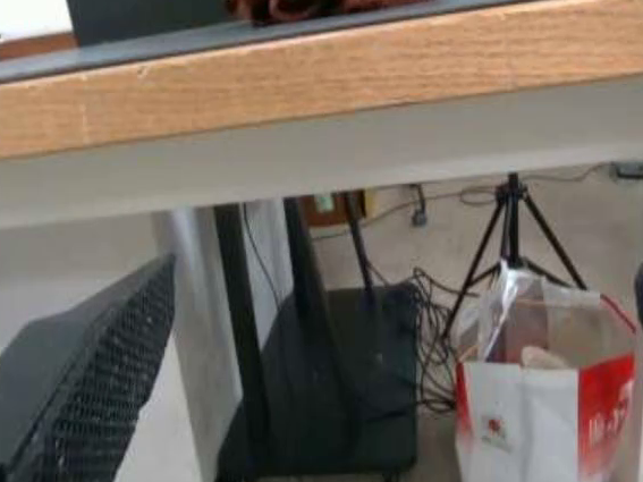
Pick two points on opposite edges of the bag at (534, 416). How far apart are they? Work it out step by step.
Physical size ≈ 27.1 cm
Endpoints: (457, 395), (618, 439)
Size in pixels = sqrt((618 - 457)^2 + (439 - 395)^2) = 167 px
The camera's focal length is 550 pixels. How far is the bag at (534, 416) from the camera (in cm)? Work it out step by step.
Depth = focal length * physical size / size in pixels = 550 * 27.1 / 167 = 89.3 cm
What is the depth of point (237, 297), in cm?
112.9
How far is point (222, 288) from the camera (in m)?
1.234
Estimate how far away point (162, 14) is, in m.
0.722
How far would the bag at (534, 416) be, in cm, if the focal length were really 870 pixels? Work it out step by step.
Depth = focal length * physical size / size in pixels = 870 * 27.1 / 167 = 141.2 cm
